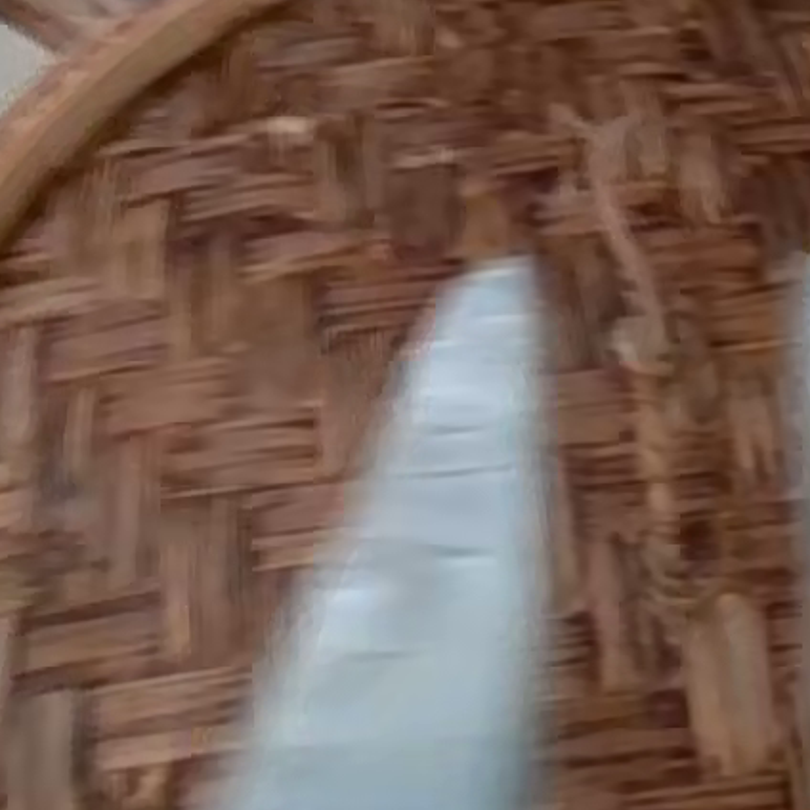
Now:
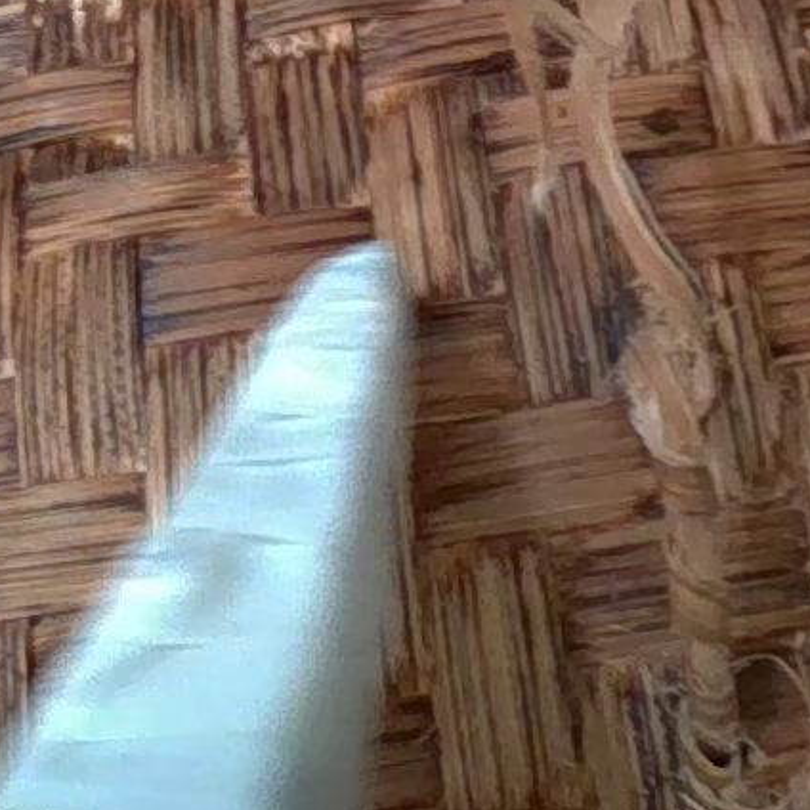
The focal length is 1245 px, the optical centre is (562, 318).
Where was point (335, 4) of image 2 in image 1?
[442, 137]
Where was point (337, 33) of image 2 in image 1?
[443, 154]
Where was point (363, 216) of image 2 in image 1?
[459, 261]
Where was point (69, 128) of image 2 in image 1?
[272, 208]
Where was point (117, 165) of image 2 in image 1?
[303, 229]
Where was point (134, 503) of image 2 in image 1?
[310, 425]
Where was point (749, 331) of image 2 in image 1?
[699, 333]
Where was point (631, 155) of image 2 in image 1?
[629, 227]
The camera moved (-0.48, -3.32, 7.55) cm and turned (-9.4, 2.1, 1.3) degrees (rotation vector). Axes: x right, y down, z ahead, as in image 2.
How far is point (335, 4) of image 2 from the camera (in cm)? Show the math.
Match in image 1: (442, 137)
Lens distortion: small
Without the rotation = (442, 137) rotated by (9.4, -2.1, -1.3) degrees = (383, -76)
Disparity in y = -76 - 4 = -80 px
Pixels from centre = -76 - 318 = -394 px
Depth = (focal length · move down - pixels from centre · move ahead) / disparity = (1245 · (-3.32) - (-394) · 7.55) / (-80) = (-4133.4 - (-2974.7)) / (-80) = -1158.7 / (-80) = 14.5 cm
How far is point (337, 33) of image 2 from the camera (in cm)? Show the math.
Match in image 1: (443, 154)
Lens distortion: small
Without the rotation = (443, 154) rotated by (9.4, -2.1, -1.3) degrees = (385, -58)
Disparity in y = -58 - 33 = -91 px
Pixels from centre = -58 - 318 = -376 px
Depth = (focal length · move down - pixels from centre · move ahead) / disparity = (1245 · (-3.32) - (-376) · 7.55) / (-91) = (-4133.4 - (-2838.8)) / (-91) = -1294.6 / (-91) = 14.2 cm
